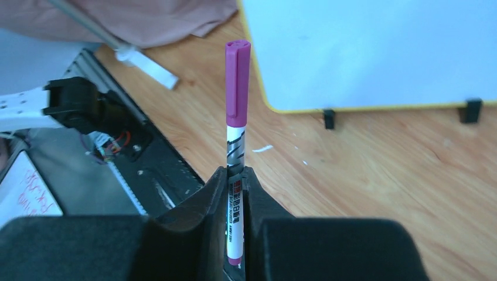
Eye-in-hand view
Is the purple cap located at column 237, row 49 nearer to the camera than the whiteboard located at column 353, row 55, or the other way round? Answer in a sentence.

The purple cap sits closer.

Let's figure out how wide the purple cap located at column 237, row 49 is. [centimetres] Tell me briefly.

Roughly 1.1 cm.

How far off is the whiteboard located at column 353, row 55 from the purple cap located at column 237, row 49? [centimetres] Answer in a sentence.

They're about 23.1 cm apart.

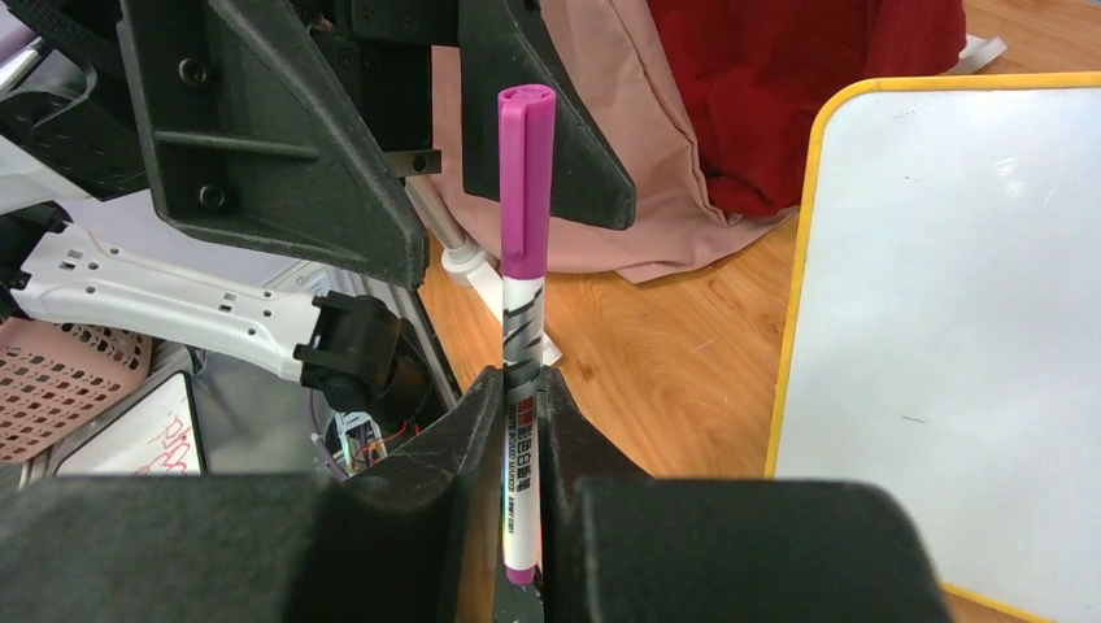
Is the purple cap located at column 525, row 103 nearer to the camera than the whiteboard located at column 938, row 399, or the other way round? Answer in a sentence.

The purple cap sits closer.

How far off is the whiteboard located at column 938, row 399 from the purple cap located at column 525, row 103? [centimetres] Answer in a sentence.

They're about 28.6 cm apart.

